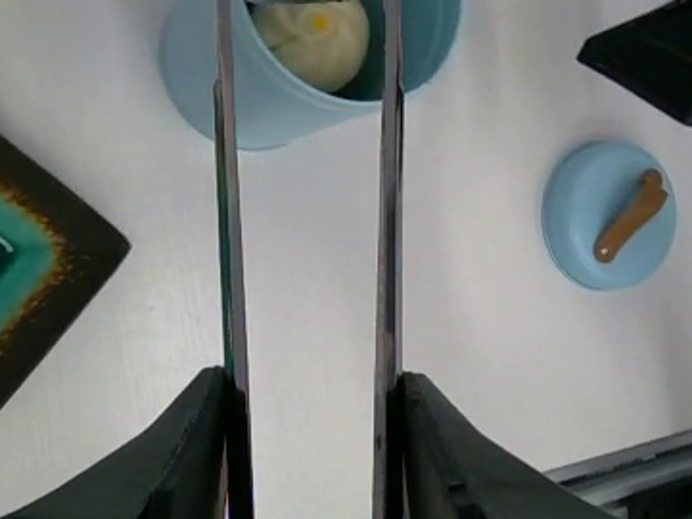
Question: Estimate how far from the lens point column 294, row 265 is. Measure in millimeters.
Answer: 464 mm

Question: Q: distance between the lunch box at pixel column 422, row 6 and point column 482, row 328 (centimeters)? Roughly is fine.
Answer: 24 cm

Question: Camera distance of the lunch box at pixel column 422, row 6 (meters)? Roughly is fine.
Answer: 0.35 m

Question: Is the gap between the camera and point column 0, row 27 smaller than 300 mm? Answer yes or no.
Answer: no

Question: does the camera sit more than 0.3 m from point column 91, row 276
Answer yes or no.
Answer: yes

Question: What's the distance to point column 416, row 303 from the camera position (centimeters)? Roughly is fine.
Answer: 50 cm

